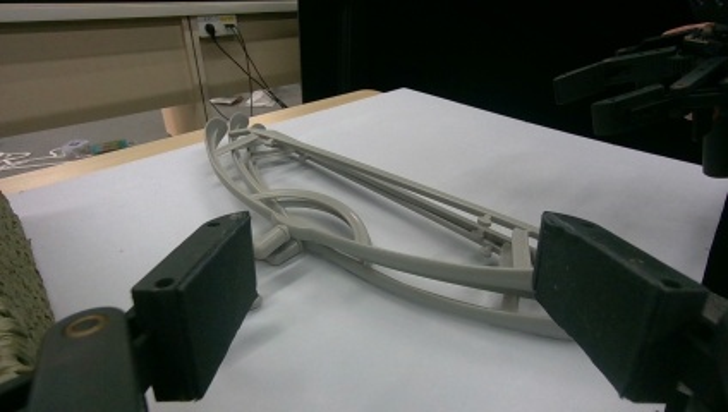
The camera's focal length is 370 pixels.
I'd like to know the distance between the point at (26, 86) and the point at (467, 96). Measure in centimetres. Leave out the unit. 152.9
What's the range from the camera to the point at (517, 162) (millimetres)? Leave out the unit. 462
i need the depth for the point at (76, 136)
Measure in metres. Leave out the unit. 1.996
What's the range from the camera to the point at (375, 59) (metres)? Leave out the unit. 1.441
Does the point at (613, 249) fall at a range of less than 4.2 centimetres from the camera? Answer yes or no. No.
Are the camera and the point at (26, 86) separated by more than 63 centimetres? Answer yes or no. Yes.
